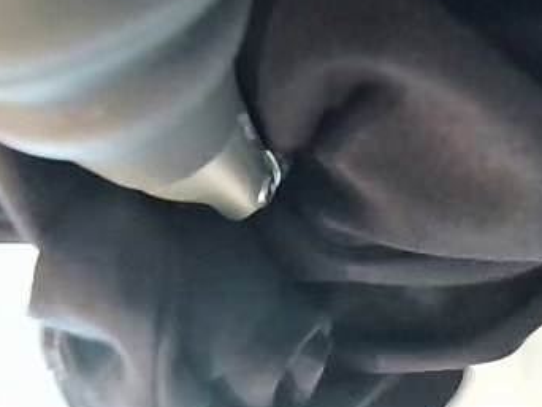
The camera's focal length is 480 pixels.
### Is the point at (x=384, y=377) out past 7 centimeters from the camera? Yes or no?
yes

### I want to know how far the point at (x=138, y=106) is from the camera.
about 8.9 centimeters

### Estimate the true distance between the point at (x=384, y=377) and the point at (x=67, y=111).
about 11.0 centimeters

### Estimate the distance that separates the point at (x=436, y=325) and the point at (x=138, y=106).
about 9.8 centimeters

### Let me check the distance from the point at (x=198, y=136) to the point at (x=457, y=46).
about 5.1 centimeters

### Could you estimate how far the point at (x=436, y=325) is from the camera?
about 13.2 centimeters

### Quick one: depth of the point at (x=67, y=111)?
about 8.9 centimeters

